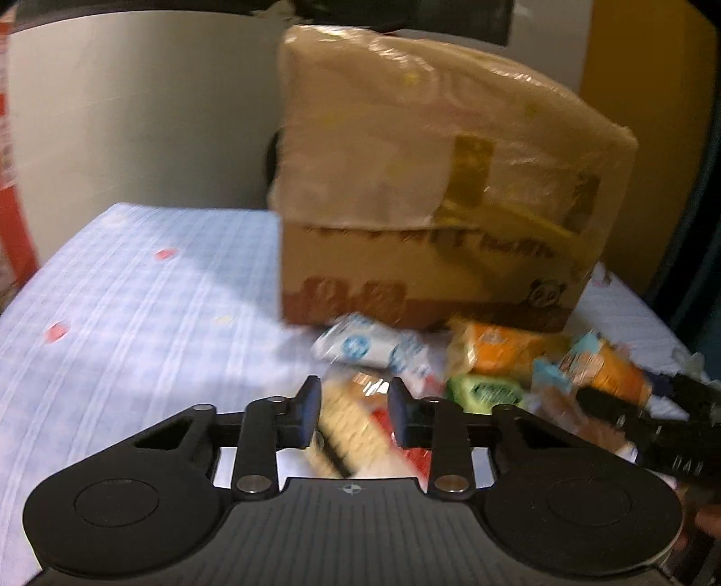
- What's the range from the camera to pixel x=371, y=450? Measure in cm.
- Approximately 17.6 cm
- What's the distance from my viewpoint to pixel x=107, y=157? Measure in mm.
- Approximately 780 mm
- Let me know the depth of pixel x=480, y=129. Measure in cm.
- Approximately 18.4 cm
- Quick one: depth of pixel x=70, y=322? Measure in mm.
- Approximately 236 mm
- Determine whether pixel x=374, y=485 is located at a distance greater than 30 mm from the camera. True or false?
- True
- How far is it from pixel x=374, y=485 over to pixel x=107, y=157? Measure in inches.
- Approximately 46.2 in
